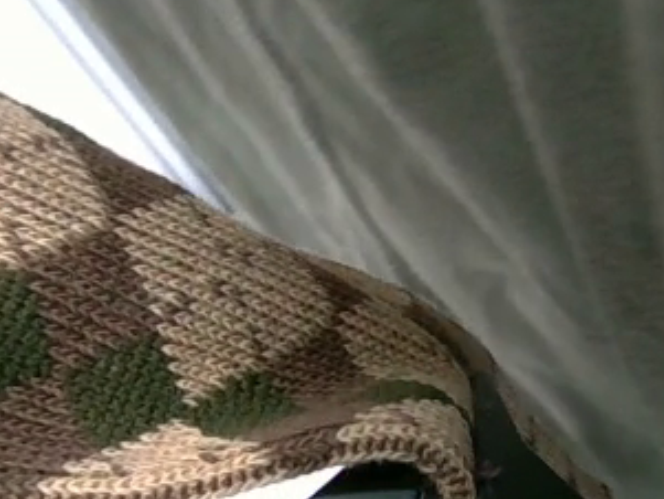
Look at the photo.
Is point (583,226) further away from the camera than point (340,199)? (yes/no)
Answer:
No.
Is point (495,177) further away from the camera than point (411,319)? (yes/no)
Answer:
Yes.
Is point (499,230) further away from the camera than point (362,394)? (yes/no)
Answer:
Yes.
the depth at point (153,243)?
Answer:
4.4 inches.
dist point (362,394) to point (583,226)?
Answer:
2.0 inches.
